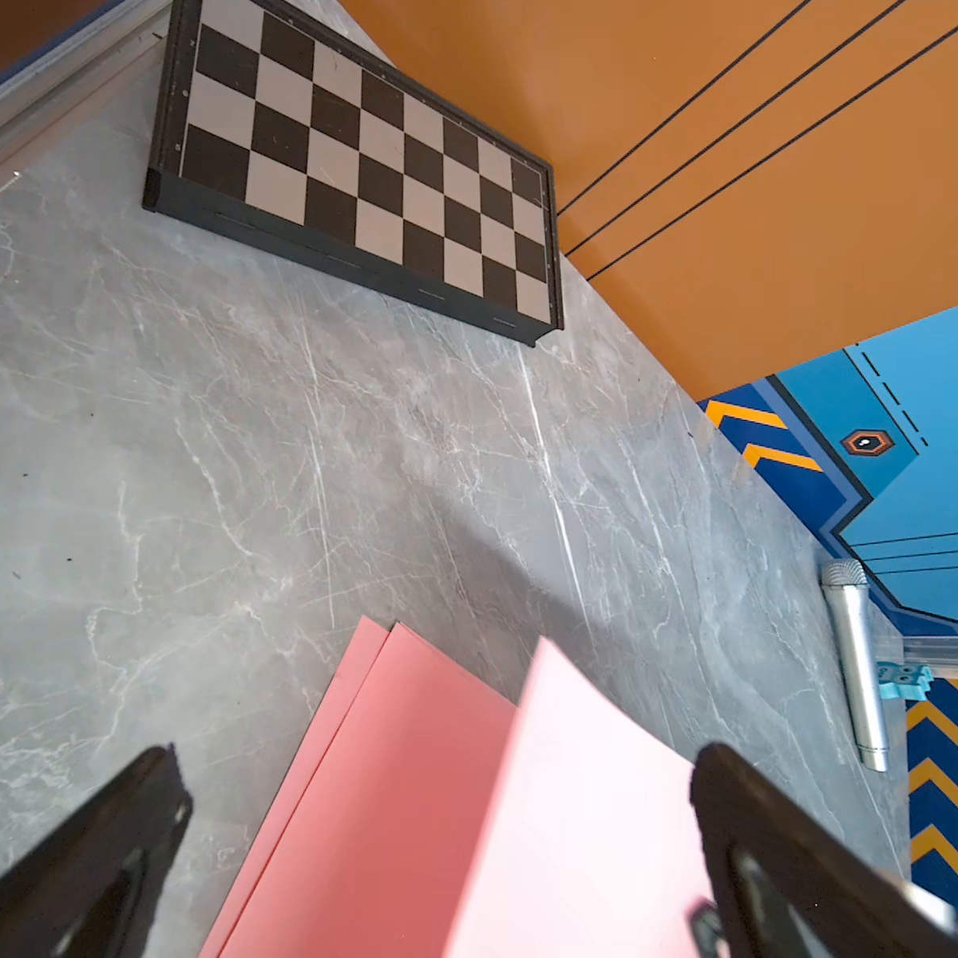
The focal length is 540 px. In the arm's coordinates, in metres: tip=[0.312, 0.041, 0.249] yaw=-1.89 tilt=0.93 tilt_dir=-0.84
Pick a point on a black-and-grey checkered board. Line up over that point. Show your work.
Black-and-grey checkered board: at (354, 167)
Where the gripper would land: (191, 691)
Offset right in the picture ≈ 0.055 m
Offset up in the picture ≈ 0.314 m
Picture right, in the arm's axes = (cos(yaw), sin(yaw)) = (cos(-1.89), sin(-1.89)) = (-0.314, -0.949)
Picture up, in the arm's axes = (-sin(yaw), cos(yaw)) = (0.949, -0.314)
Move = offset right * picture right + offset up * picture up = 0.055 * (-0.314, -0.949) + 0.314 * (0.949, -0.314) = (0.281, -0.151) m
Target = tip + move = (0.312, 0.041) + (0.281, -0.151) = (0.593, -0.110) m
Length of the move = sqrt(0.281^2 + (-0.151)^2) = 0.319 m
Lined up before moving (within 0.02 m)? 0.319 >= 0.02, so no
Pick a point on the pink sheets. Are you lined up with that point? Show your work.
Pink sheets: at (378, 788)
Where the gripper would land: (191, 691)
Offset right in the picture ≈ 0.112 m
Offset up in the picture ≈ -0.056 m
Picture right, in the arm's axes = (cos(yaw), sin(yaw)) = (cos(-1.89), sin(-1.89)) = (-0.314, -0.949)
Picture up, in the arm's axes = (-sin(yaw), cos(yaw)) = (0.949, -0.314)
Move = offset right * picture right + offset up * picture up = 0.112 * (-0.314, -0.949) + (-0.056) * (0.949, -0.314) = (-0.088, -0.089) m
Target = tip + move = (0.312, 0.041) + (-0.088, -0.089) = (0.224, -0.048) m
Length of the move = sqrt((-0.088)^2 + (-0.089)^2) = 0.125 m
Lined up (within 0.02 m)? 0.125 >= 0.02, so no
